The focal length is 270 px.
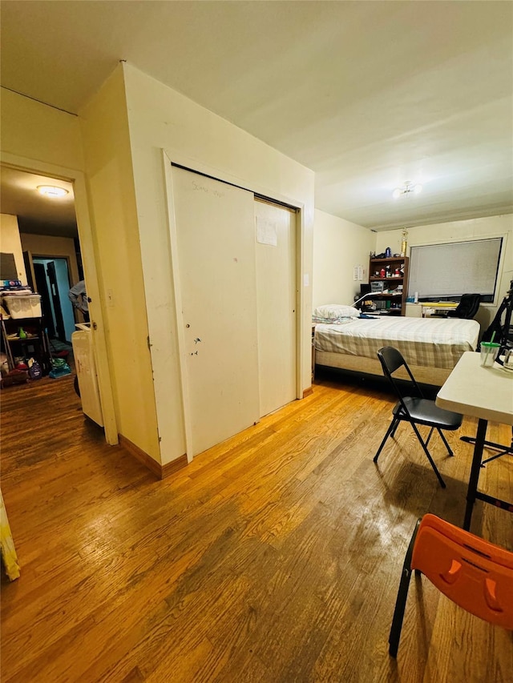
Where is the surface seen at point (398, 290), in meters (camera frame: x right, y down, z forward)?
(2.80, -1.01, 5.26)

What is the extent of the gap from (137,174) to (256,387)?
5.83 feet

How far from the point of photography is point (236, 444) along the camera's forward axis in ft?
7.17

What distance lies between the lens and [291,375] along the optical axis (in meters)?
2.91

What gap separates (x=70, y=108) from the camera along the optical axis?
69.5 inches

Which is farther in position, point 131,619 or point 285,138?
point 285,138

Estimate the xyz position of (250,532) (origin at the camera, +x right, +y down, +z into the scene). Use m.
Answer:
(-0.03, 1.00, 1.41)

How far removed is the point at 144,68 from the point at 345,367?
309 cm

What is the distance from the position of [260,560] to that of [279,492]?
0.43m

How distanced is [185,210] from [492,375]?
2.05 m

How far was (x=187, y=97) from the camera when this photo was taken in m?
1.69

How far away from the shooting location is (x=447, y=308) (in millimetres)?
4992

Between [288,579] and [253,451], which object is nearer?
[288,579]

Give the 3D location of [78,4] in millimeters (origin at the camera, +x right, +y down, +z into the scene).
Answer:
(-740, -1407, 1115)

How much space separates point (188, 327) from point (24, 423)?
6.88 ft

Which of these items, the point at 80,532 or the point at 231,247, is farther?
the point at 231,247

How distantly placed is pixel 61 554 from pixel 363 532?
4.98ft

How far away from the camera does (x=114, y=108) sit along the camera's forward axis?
5.07ft

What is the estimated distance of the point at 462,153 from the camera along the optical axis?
2541 millimetres

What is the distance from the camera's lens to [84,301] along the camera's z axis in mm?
3031

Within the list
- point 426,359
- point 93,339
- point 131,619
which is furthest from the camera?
point 426,359

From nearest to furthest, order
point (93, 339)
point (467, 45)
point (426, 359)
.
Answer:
point (467, 45), point (93, 339), point (426, 359)

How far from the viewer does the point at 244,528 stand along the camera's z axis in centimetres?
143
